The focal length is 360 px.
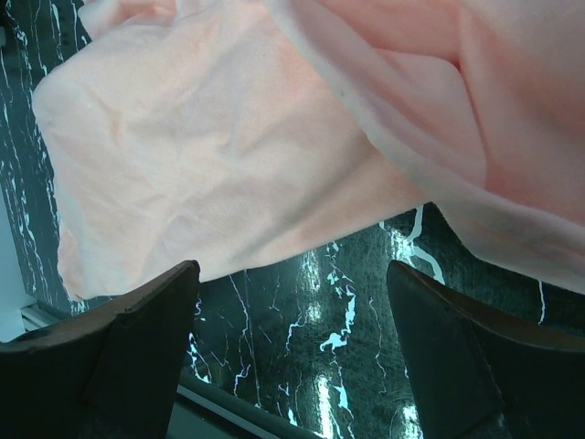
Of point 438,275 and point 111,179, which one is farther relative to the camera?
point 111,179

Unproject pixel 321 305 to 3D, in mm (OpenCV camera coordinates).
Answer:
(16, 51, 224)

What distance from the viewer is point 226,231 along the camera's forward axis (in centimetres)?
23.6

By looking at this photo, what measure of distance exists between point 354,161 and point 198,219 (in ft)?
0.42

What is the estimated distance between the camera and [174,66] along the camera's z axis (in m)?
0.23

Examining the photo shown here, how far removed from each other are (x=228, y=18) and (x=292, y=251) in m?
0.14

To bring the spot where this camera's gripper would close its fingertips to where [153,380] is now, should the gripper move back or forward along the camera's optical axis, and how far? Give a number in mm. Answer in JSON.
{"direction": "back", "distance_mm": 47}

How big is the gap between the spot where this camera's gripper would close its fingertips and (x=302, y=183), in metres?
0.06

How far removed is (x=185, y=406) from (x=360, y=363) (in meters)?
0.23

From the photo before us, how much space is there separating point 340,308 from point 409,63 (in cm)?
13.7

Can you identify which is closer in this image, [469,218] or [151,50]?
[469,218]

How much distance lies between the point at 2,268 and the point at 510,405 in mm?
811

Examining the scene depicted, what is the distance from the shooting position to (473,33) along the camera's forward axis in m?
0.15

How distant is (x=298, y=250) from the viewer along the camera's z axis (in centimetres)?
21.1

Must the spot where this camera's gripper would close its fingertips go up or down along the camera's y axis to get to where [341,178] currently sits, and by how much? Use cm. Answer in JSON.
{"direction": "up", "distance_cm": 4.2}

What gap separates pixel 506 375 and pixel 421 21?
147 millimetres

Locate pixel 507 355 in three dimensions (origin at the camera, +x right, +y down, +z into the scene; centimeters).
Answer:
(4.0, 2.5, 6.6)

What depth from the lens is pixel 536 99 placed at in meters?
0.14

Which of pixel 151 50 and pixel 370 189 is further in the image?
pixel 151 50

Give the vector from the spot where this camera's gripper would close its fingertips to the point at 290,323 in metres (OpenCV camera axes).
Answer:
(-0.002, 0.049, 0.095)

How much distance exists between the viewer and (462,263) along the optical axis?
167mm

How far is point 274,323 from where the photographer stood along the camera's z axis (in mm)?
254

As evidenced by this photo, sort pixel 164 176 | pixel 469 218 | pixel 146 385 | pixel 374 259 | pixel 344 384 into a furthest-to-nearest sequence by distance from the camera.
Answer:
pixel 164 176
pixel 344 384
pixel 374 259
pixel 469 218
pixel 146 385

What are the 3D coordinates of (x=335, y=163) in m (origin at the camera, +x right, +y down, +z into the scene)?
(0.019, -0.030, 0.176)

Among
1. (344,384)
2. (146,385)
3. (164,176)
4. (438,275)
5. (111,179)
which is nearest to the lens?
(146,385)

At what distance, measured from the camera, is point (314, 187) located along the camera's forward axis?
7.33 inches

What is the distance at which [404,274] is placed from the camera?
12.9cm
